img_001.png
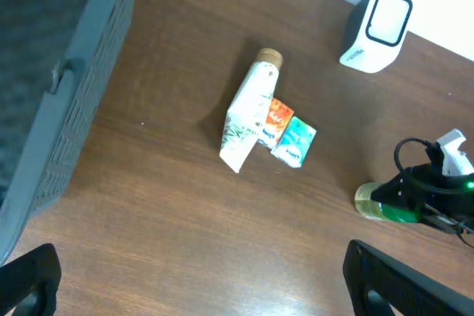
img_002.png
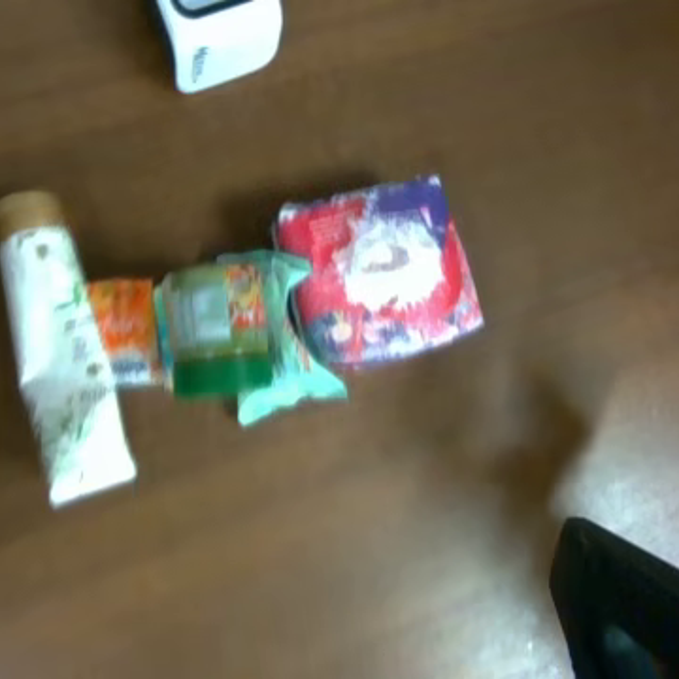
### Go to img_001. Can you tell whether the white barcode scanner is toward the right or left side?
Right.

